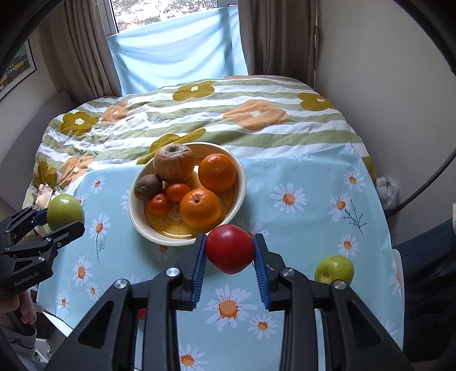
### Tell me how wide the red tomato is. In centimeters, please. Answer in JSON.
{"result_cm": 2.9}

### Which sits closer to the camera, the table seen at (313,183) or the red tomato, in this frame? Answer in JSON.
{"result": "red tomato"}

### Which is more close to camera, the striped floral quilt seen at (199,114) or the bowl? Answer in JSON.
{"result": "bowl"}

